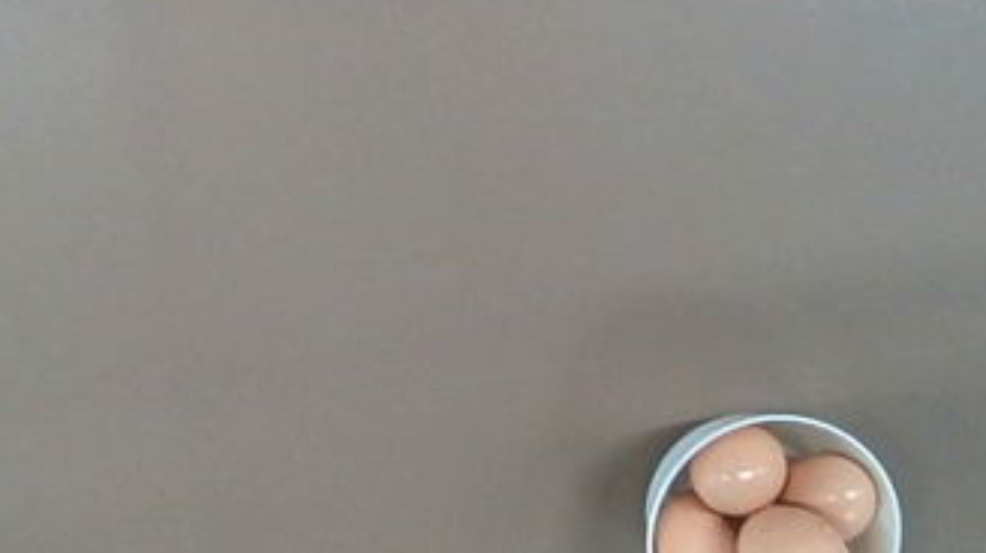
**If the robot shifts sideways to the camera's right, does it go away from or toward the egg @ (737, 473)?**
Toward.

**If the camera rolled a half turn around its lens axis, which side of the image would the egg @ (737, 473) be on, left or right?**
Left.

